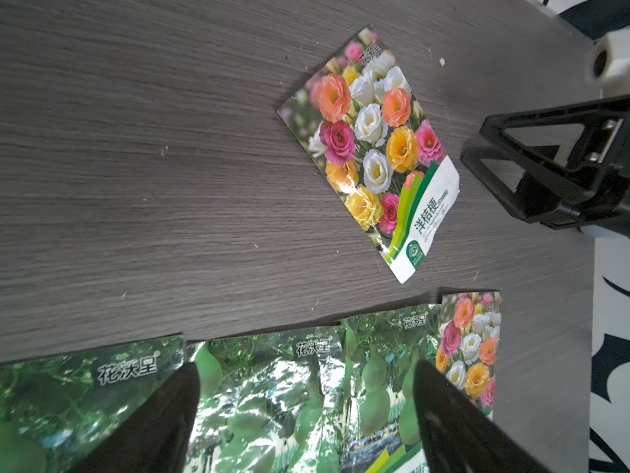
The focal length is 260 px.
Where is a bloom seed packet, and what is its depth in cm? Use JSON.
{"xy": [358, 123], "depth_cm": 20.5}
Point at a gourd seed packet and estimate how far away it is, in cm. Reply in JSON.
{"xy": [25, 416], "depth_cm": 12.3}
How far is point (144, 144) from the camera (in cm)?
14.4
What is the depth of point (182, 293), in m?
0.154
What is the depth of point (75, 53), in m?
0.129
